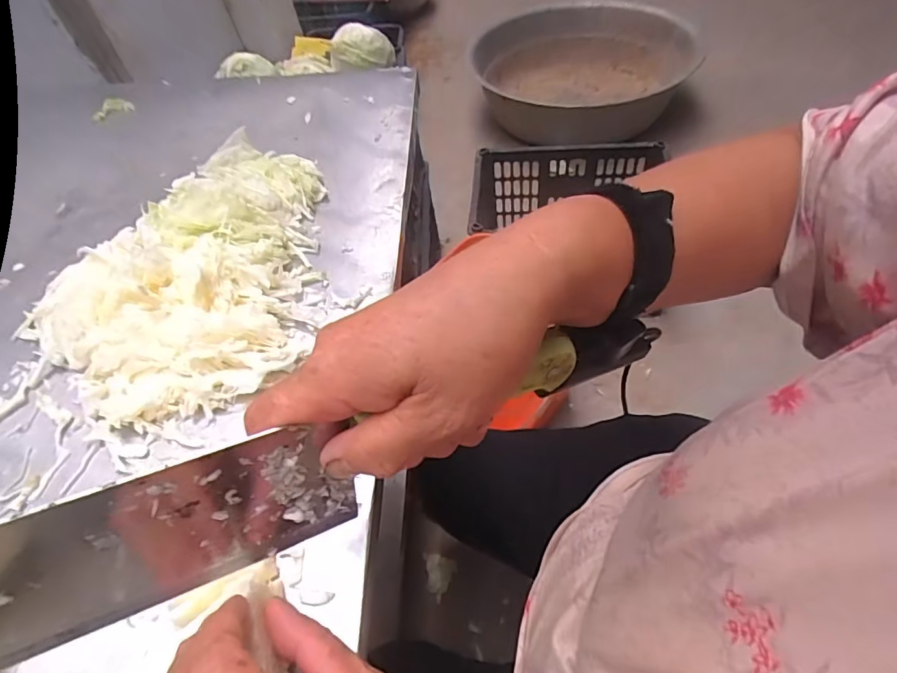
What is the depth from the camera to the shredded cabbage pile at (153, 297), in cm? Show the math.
Opposite edges: (77, 388), (326, 189)
Actual span across the line of sight ~ 23.9 cm
Apparent span = sqrt((326 - 77)**2 + (388 - 189)**2) = 319 px
Focal length ~ 510 px
Distance = focal length * actual span / apparent span = 510 * 23.9 / 319 = 38.2 cm
